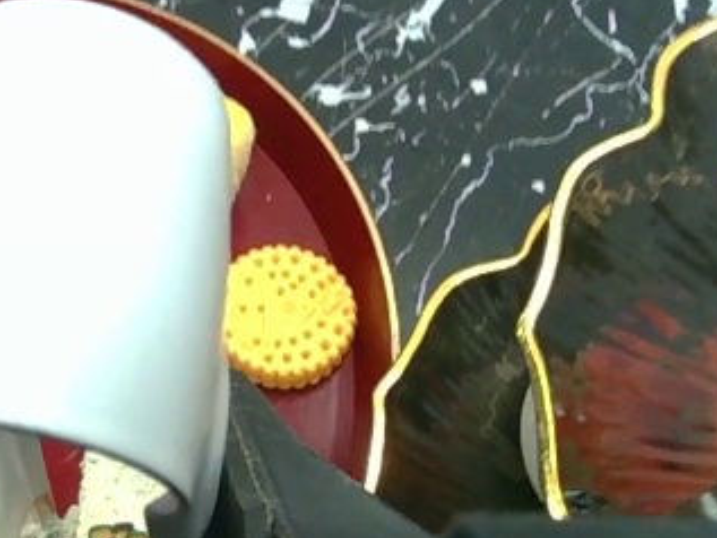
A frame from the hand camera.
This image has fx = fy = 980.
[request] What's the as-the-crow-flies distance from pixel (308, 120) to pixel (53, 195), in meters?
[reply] approx. 0.248 metres
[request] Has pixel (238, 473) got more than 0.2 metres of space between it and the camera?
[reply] no
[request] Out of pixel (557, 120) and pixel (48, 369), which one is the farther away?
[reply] pixel (557, 120)
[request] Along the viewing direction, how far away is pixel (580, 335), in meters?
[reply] approx. 0.187 metres
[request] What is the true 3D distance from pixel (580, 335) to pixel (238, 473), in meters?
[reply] approx. 0.101 metres
